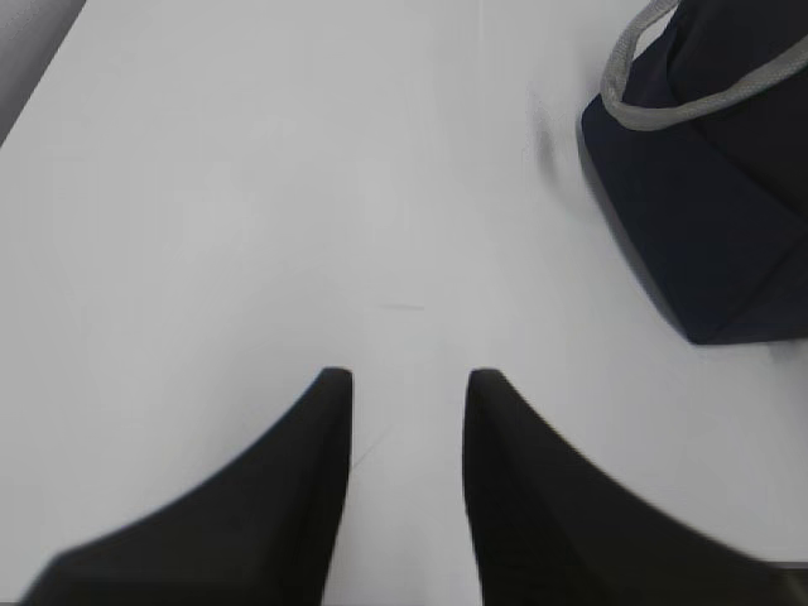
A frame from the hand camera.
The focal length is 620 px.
Q: Suppose the image is mirrored across its horizontal midline. Is the woven grey handle then right or left of centre?
A: right
Q: Rotate the picture 90 degrees anticlockwise: which edge, top or bottom, is the woven grey handle now closer to?
A: top
Q: Which side of centre would the bag at (697,129) appear on in a copy of this photo wrongly mirrored left-to-right once, left or right?
A: left
